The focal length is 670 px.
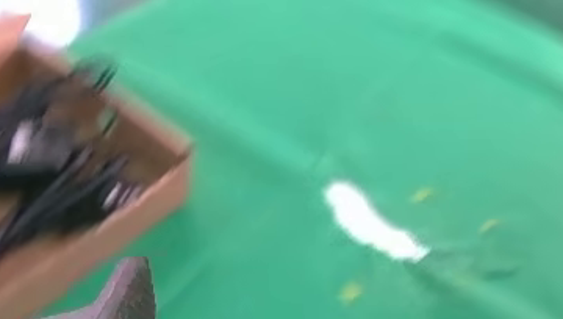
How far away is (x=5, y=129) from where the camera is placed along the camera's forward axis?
42.5cm

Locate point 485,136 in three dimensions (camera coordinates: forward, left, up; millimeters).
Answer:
(507, -157, 17)

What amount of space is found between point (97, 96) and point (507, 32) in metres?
0.356

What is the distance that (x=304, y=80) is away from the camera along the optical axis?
52.7 cm

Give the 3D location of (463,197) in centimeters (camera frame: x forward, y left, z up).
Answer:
(47.1, -13.1, -2.8)

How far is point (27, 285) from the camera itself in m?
0.357

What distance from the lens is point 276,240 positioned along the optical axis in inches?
16.94

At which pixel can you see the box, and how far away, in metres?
(41, 268), 0.357 metres

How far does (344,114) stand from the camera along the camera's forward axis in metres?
0.509

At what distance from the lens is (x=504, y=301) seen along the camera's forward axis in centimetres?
41.6

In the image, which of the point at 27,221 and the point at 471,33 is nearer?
the point at 27,221

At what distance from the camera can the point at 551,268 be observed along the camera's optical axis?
43.9cm

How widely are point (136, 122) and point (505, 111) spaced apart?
11.15 inches

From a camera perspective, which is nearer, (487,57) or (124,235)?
(124,235)

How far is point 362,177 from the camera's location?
47.4 centimetres

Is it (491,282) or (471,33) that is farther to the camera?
(471,33)

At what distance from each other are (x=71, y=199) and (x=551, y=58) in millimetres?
413

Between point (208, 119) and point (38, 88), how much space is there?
11.3cm
